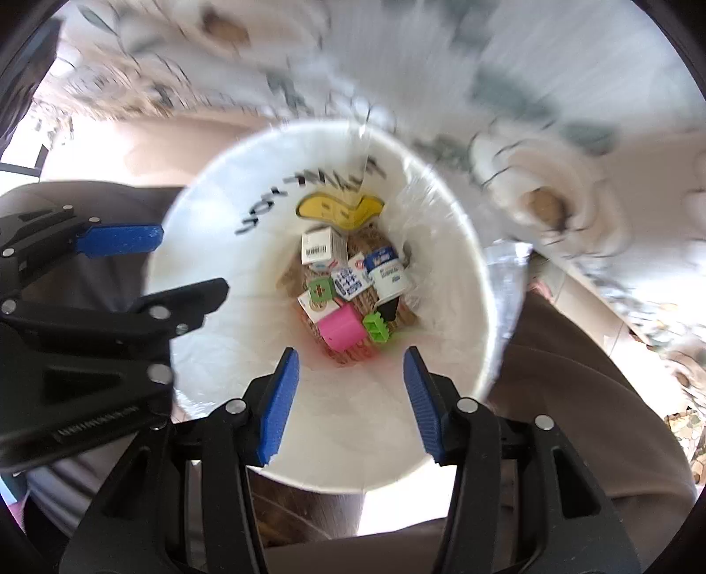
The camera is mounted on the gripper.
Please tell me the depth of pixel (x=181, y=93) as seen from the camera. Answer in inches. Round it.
Around 6 inches

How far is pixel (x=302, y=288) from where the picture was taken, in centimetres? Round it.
Around 41 centimetres

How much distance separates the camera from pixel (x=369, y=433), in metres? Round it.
Around 0.20 metres

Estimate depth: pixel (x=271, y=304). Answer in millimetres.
Around 354 millimetres

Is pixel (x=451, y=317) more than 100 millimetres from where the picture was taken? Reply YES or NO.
YES

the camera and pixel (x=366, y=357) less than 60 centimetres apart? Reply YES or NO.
YES

